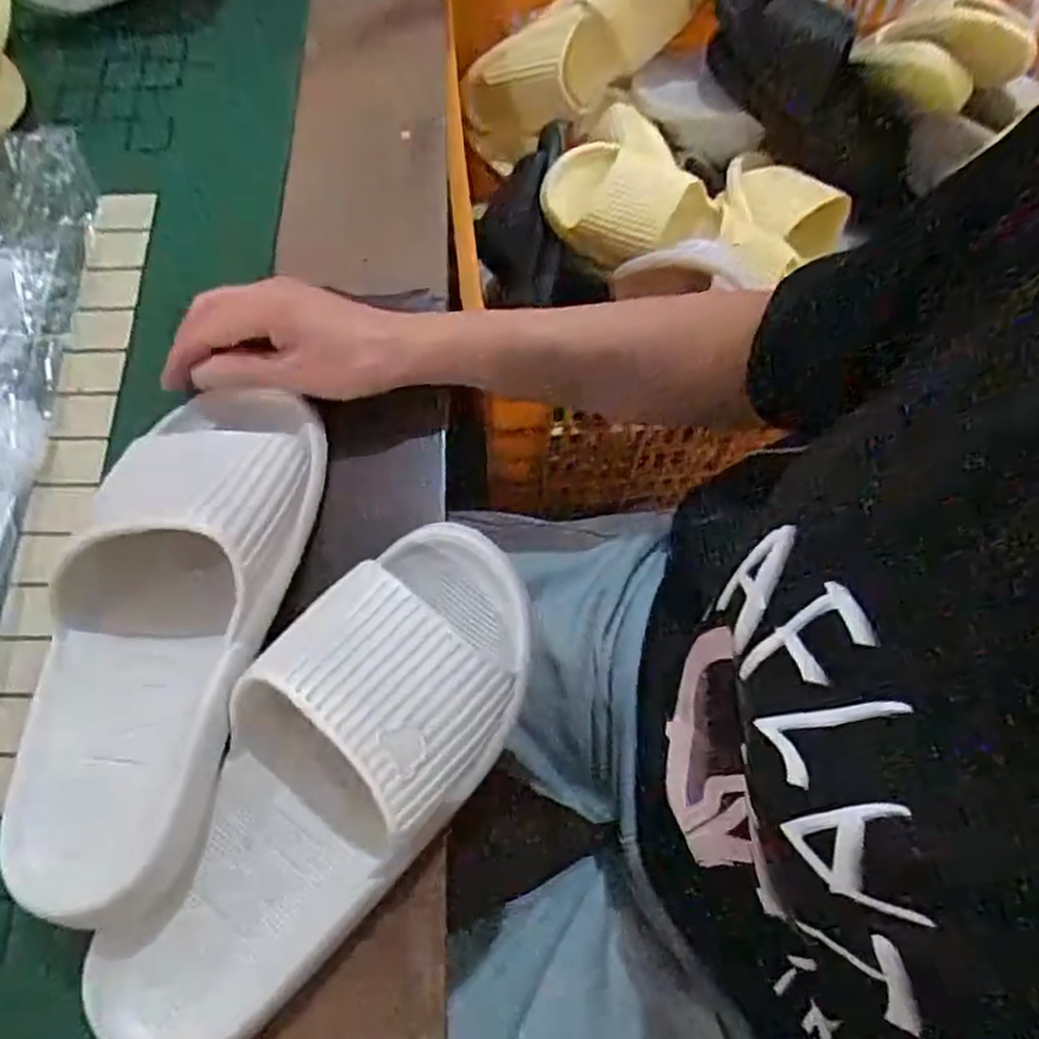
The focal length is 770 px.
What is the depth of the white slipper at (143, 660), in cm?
36.5
